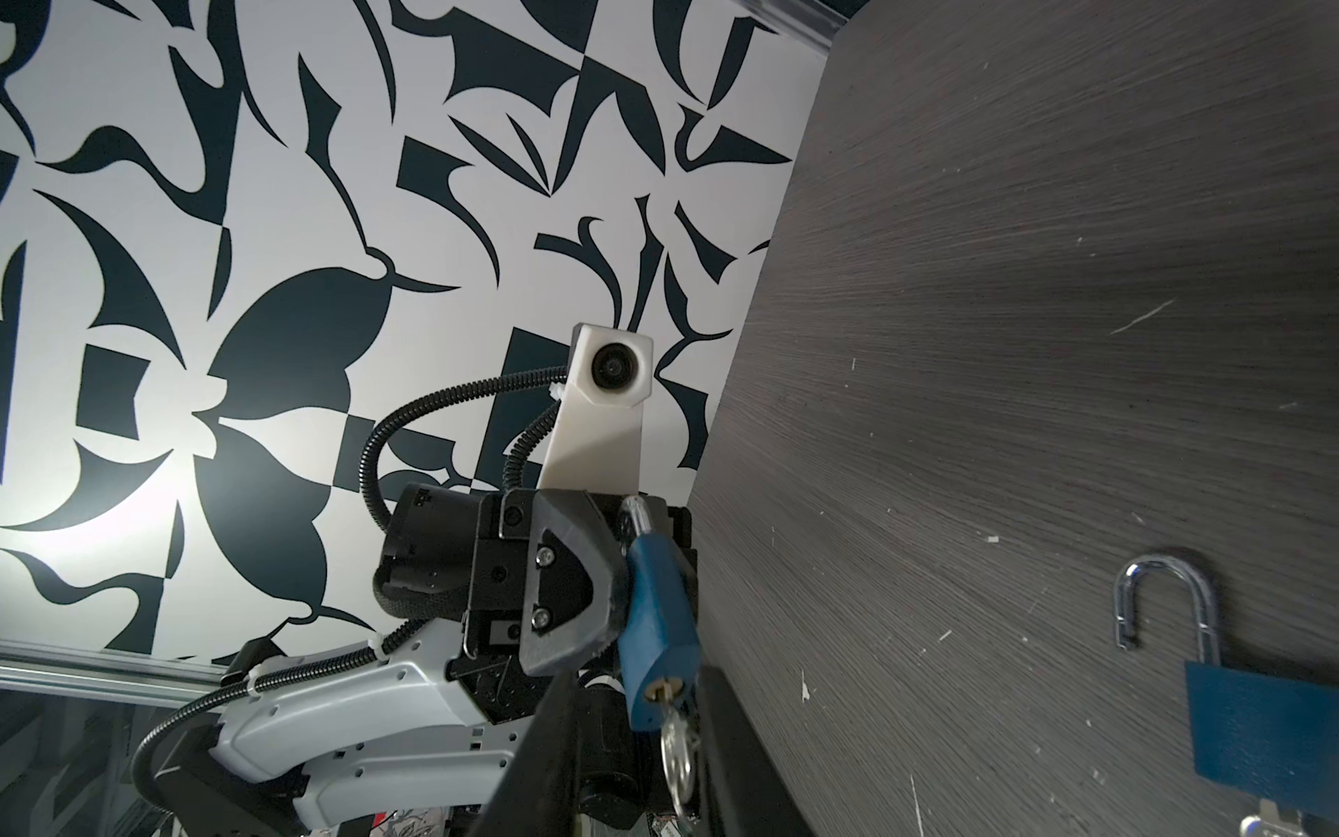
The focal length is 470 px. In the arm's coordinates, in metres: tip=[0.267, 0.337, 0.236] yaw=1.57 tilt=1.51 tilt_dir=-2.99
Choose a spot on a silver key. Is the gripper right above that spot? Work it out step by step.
Silver key: pixel (678, 748)
Spot straight below the gripper: (634, 691)
Offset right in the image ≈ 0.020 m
Offset up in the image ≈ -0.017 m
Image right, in the arm's axes = (cos(yaw), sin(yaw)) = (cos(1.57), sin(1.57)) = (0.001, 1.000)
Image up, in the arm's axes = (-sin(yaw), cos(yaw)) = (-1.000, 0.001)
Move = offset right · image right + offset up · image up = 0.020 · (0.001, 1.000) + (-0.017) · (-1.000, 0.001) = (0.017, 0.020) m
Target = tip + move = (0.267, 0.337) + (0.017, 0.020) = (0.284, 0.357) m
Length of the move = √(0.017² + 0.020²) = 0.026 m
Lined up (within 0.02 m)? 0.026 ≥ 0.02, so no
